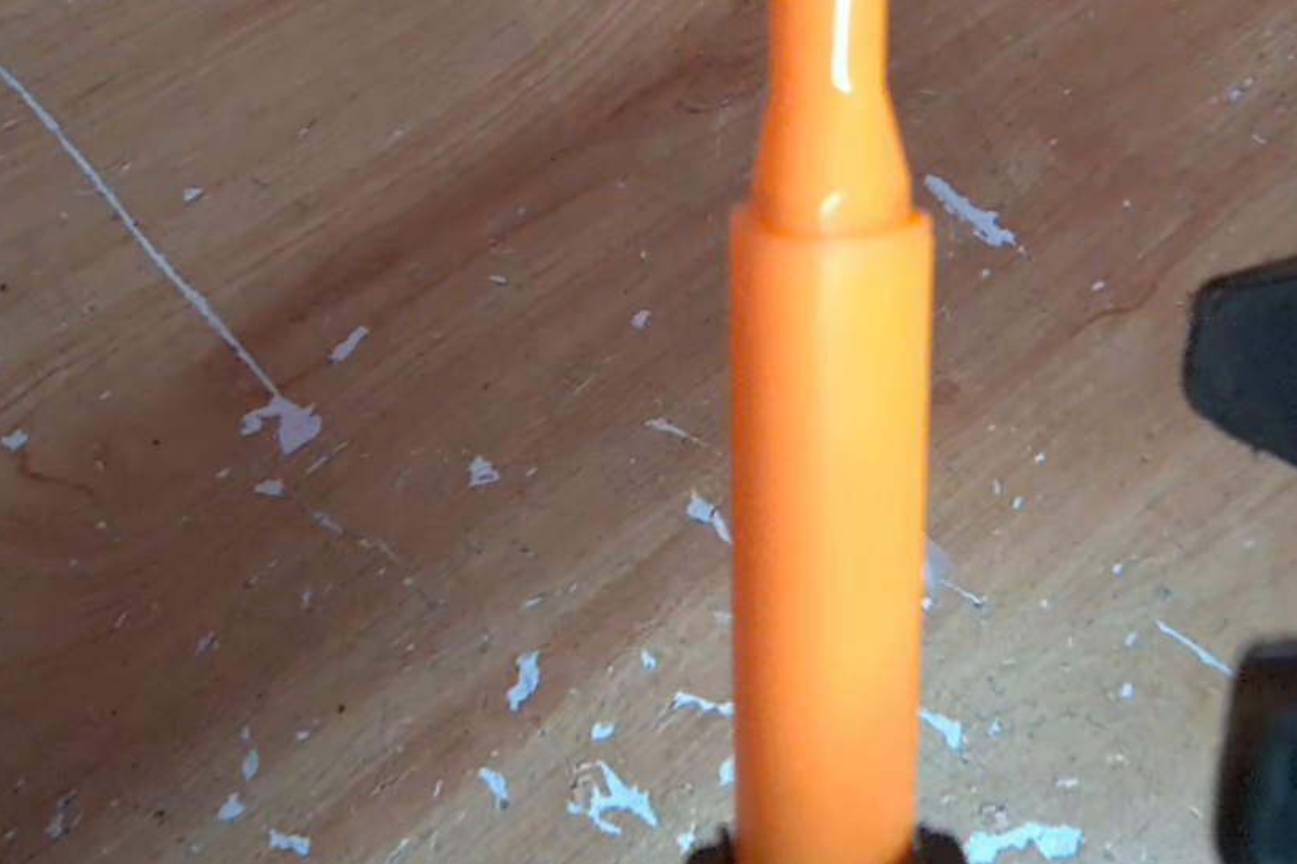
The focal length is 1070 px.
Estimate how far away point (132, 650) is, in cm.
22.9
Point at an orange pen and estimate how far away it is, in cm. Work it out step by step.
Position in the image: (827, 235)
Edges: (734, 535), (923, 535)
Apparent span = 923 - 734 = 189 px
Actual span ~ 1.4 cm
Depth = focal length * actual span / apparent span = 1070 * 1.4 / 189 = 7.9 cm
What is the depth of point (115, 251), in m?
0.253
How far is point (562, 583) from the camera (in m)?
0.245
